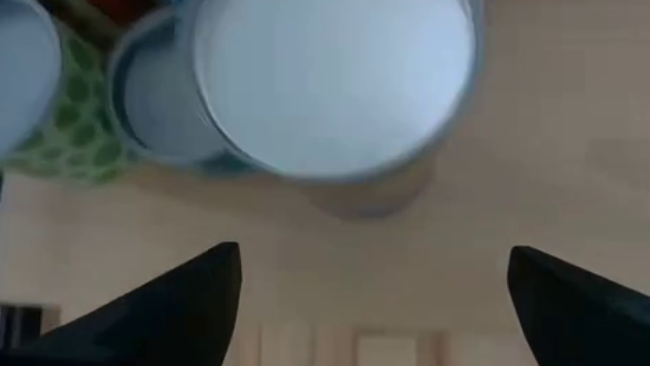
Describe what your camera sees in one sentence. A blurry view looks down on several round, pale-topped containers, one with a green leaf-like pattern, on a light wood-coloured surface, with two dark gripper fingers at the lower edges.
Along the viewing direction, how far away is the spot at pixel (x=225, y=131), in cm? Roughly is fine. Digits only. 10
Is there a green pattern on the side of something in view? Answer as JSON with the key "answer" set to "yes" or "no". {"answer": "yes"}
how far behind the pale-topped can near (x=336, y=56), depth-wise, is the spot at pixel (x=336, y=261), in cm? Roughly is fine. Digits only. 9
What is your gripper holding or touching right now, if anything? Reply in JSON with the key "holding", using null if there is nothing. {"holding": null}
